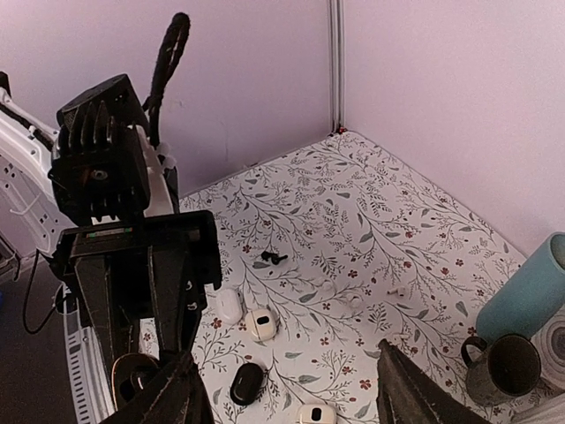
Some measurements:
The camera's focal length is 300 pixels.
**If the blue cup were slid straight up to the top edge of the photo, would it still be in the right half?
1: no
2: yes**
2

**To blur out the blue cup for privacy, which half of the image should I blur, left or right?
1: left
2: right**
2

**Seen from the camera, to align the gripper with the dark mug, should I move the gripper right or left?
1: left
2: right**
2

